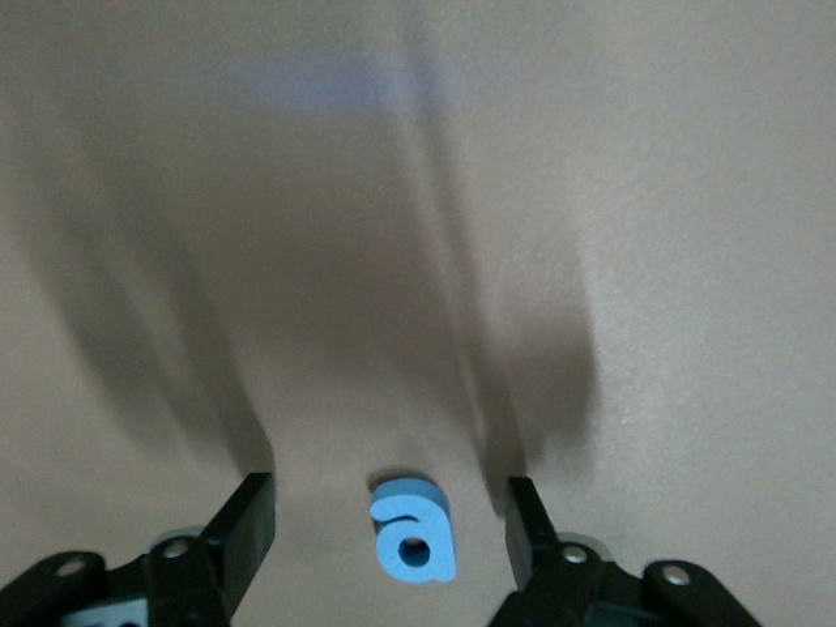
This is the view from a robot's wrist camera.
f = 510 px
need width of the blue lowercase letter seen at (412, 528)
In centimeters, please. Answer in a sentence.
The breadth of the blue lowercase letter seen at (412, 528) is about 2.3 cm.
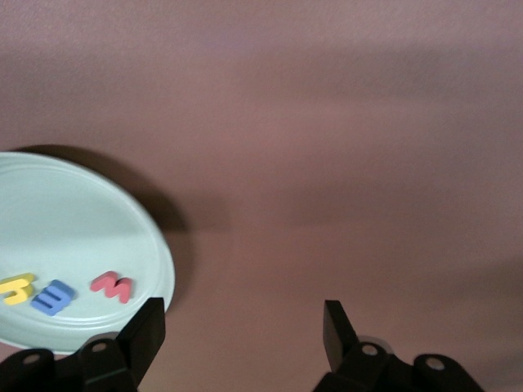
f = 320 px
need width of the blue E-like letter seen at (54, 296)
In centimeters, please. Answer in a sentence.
The breadth of the blue E-like letter seen at (54, 296) is about 2.5 cm.
